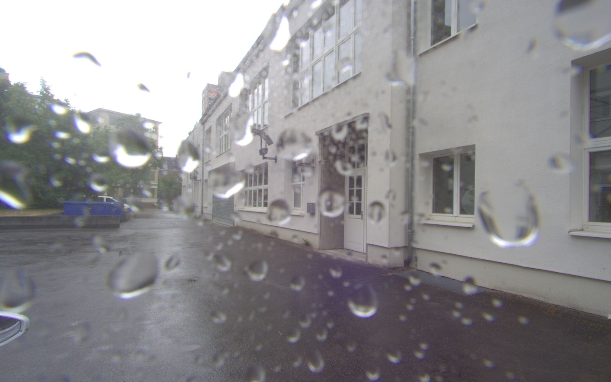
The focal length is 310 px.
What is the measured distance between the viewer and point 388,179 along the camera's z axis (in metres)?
7.02

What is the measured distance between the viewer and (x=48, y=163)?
21076 millimetres

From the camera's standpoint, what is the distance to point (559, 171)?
4.63 metres

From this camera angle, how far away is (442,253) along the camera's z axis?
21.0 ft

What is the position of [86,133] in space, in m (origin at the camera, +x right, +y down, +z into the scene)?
(-15.45, -4.30, 22.01)

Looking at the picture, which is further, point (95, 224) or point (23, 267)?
point (95, 224)

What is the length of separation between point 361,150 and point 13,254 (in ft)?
34.1

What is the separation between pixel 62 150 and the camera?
20.7 m

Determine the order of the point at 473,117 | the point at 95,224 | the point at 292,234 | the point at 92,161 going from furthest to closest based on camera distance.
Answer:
the point at 92,161 → the point at 95,224 → the point at 292,234 → the point at 473,117

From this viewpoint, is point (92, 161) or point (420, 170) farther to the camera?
point (92, 161)

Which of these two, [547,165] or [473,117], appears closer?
[547,165]

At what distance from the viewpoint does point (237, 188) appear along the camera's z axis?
718 inches

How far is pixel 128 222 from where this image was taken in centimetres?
2046

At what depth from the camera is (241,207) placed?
1800 centimetres

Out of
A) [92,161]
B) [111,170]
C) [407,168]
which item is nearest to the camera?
[407,168]

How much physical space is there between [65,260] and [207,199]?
20598 millimetres

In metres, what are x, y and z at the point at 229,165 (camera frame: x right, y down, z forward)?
(-4.53, -1.81, 18.59)

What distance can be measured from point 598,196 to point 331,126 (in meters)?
6.07

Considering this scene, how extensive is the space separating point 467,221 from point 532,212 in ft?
4.71

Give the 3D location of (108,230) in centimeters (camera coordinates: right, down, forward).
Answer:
(-920, 152, 1457)

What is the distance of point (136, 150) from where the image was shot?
48.7m

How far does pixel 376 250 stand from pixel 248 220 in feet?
32.7

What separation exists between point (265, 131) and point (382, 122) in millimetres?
7945
